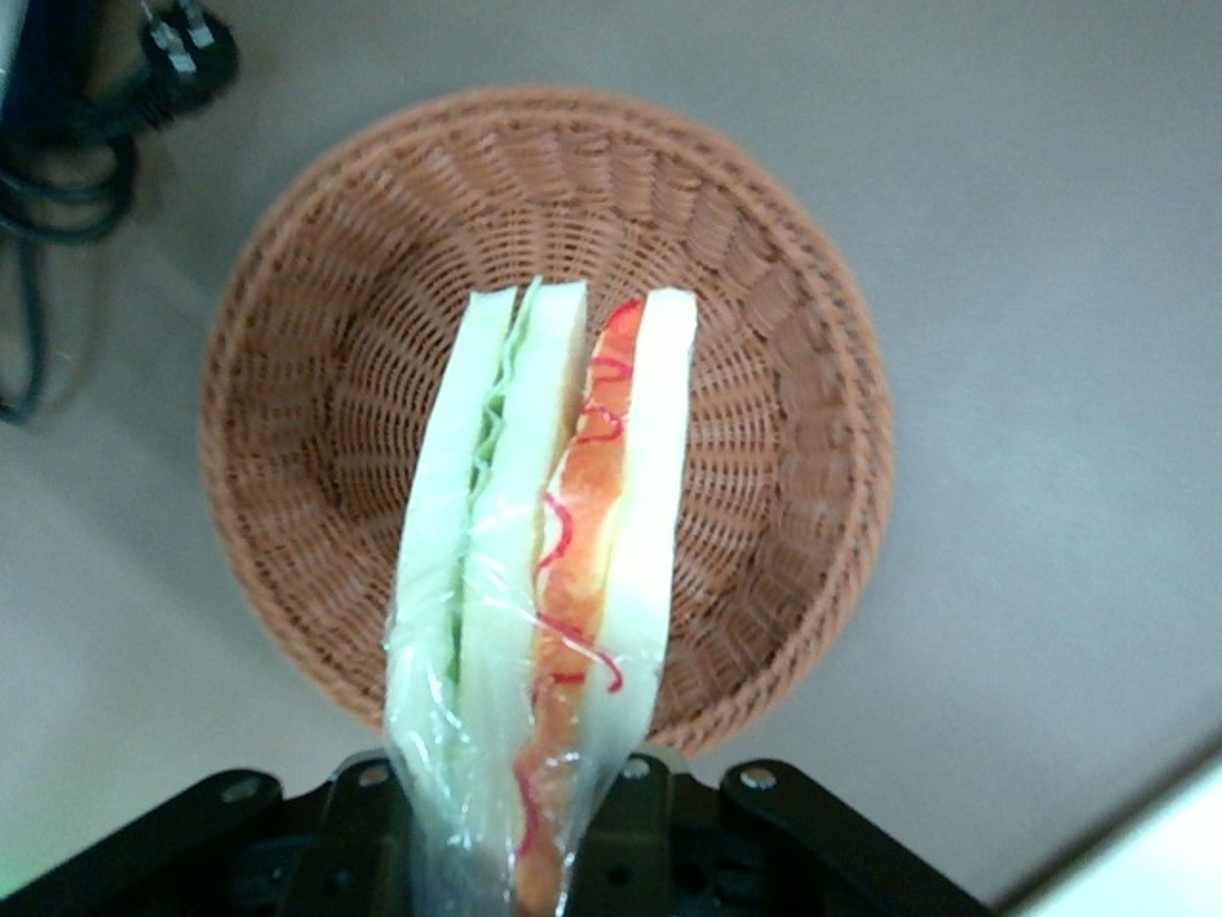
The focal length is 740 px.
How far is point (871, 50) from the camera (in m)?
0.315
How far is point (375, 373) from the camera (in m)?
0.350
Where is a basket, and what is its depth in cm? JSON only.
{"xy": [485, 190], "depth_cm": 32.0}
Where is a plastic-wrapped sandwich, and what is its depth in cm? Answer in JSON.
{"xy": [537, 554], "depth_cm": 12.4}
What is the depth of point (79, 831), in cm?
43.8
